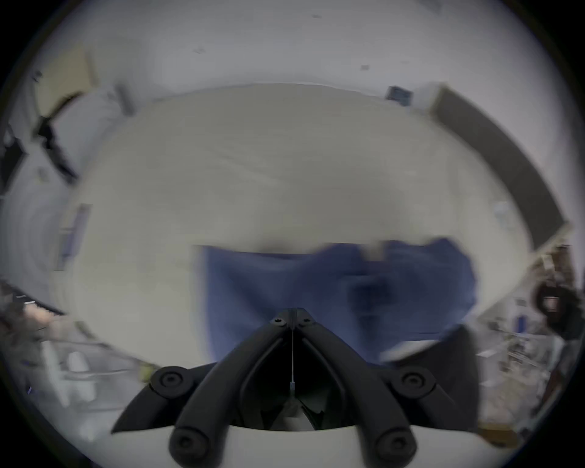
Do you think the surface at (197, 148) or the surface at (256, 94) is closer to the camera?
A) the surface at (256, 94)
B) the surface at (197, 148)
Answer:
B
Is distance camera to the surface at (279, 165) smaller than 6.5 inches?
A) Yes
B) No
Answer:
B
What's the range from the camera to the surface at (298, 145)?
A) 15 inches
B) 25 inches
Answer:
A
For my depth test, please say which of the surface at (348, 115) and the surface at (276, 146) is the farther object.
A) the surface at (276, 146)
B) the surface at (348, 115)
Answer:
B
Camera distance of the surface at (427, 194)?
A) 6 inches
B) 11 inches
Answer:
B
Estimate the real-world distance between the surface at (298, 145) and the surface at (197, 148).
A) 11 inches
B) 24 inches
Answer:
A
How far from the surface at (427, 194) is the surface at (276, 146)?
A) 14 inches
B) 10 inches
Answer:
A
